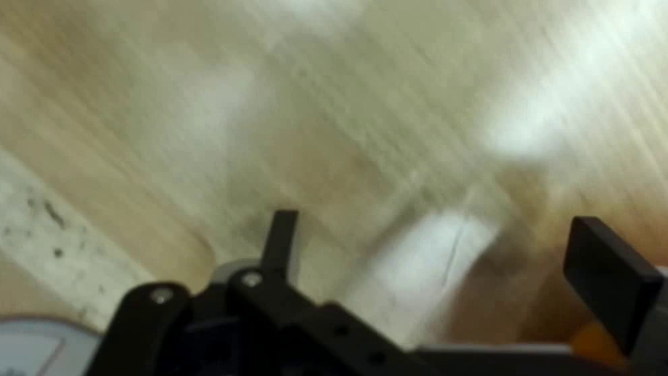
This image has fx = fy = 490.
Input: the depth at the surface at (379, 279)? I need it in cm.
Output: Approx. 17.0 centimeters.
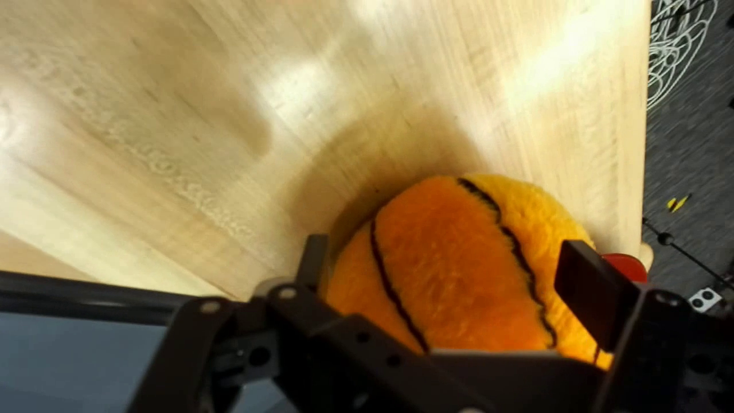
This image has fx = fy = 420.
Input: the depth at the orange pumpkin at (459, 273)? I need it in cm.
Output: Approx. 16.2 centimeters.
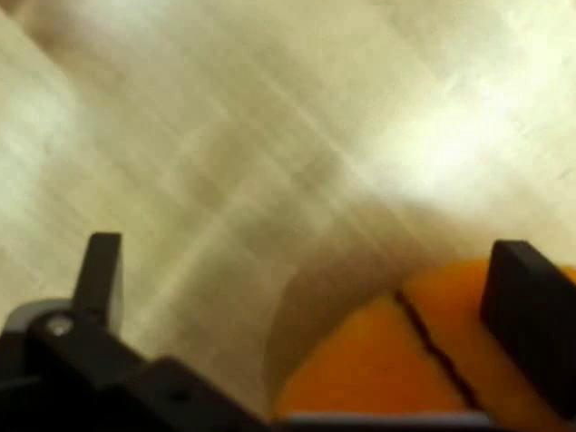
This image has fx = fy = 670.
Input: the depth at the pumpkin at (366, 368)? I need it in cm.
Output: Approx. 16.6 centimeters.
